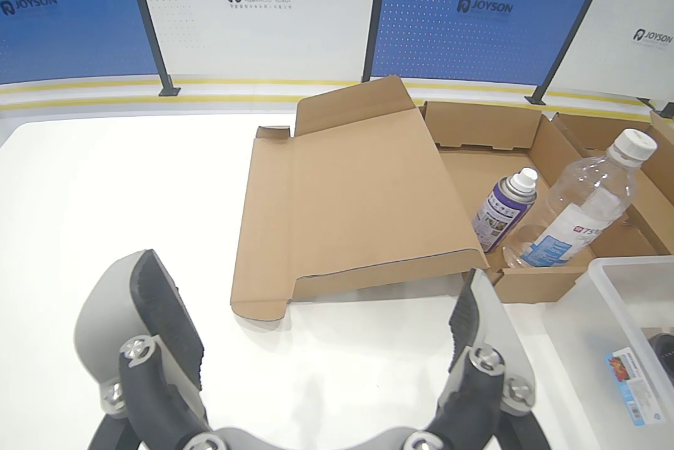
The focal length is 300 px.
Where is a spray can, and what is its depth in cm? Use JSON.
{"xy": [507, 211], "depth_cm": 32.4}
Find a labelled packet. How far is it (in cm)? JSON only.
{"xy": [632, 378], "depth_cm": 22.6}
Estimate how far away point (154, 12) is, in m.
1.80
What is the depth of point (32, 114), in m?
2.08
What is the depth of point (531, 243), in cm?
35.1
